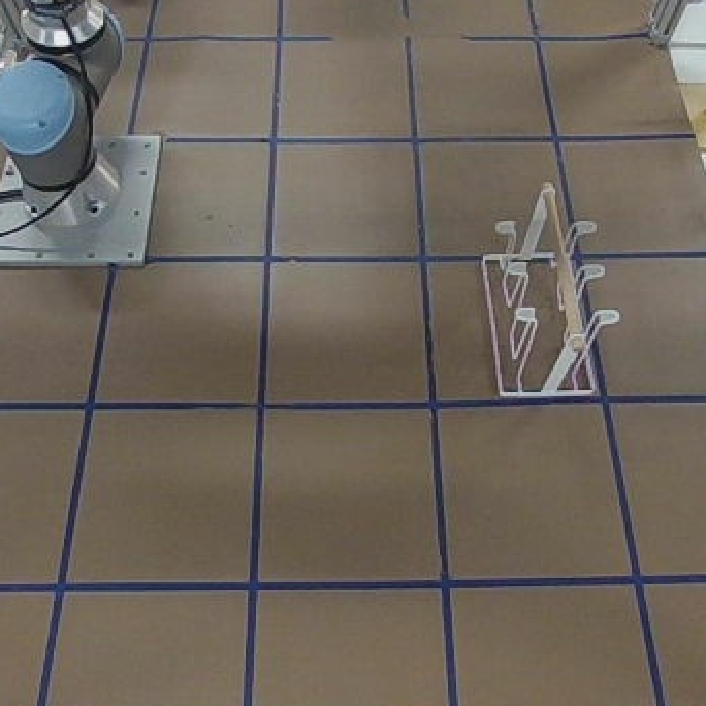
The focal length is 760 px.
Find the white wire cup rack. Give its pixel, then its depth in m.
(543, 327), 1.112 m
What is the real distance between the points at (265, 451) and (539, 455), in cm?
36.9
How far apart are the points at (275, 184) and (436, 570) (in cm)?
64.5
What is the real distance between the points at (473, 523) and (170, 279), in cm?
56.3
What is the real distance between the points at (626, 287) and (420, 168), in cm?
37.8
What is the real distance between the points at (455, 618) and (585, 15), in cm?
110.9
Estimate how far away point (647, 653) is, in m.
0.902
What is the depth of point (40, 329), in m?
1.122
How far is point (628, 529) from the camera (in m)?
0.974
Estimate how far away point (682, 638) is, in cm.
91.0
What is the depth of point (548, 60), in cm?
139.0
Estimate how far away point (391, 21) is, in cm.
144.3
